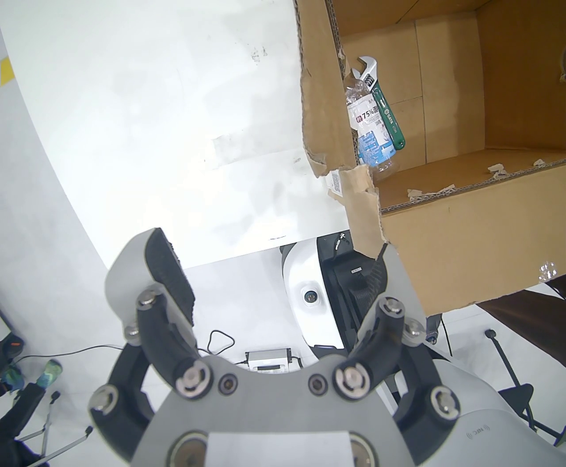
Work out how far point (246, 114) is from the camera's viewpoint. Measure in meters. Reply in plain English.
From where the picture was taken, point (246, 114) is about 0.338 m away.
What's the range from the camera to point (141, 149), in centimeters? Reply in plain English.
Point (141, 149) appears at a camera distance of 35.2 cm.
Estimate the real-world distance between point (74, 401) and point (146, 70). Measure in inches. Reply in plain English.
Between point (74, 401) and point (146, 70), the distance is 92.3 in.
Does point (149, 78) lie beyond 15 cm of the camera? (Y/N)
Y.
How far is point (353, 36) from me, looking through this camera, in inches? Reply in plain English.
From the viewpoint of this photo, point (353, 36) is 11.7 in away.
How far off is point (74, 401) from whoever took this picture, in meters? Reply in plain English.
In camera coordinates, point (74, 401) has a depth of 1.452 m.
